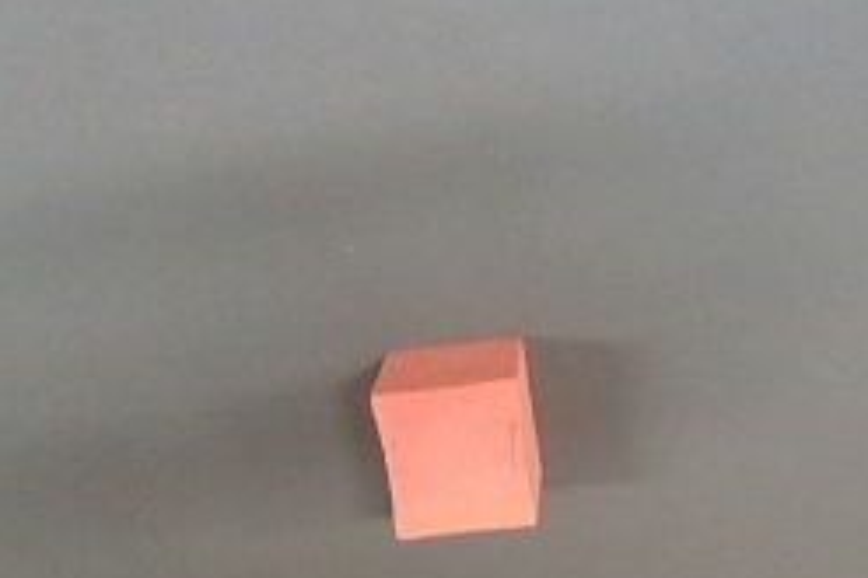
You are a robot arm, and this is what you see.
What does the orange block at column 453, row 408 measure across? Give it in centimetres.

Approximately 6.2 cm.

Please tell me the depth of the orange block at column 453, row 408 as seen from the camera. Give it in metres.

Somewhere near 0.541 m.

